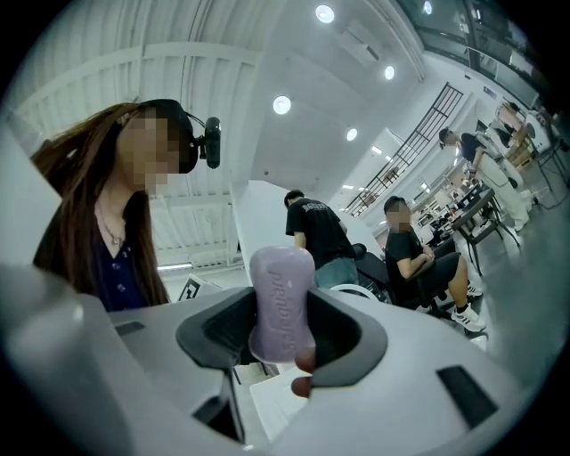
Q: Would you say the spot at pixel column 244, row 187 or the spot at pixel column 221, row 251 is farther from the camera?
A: The spot at pixel column 221, row 251.
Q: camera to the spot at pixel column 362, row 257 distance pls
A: 1.22 meters.
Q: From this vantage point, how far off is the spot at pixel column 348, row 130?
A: 4.57 meters.
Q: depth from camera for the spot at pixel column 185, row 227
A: 2.37 meters.
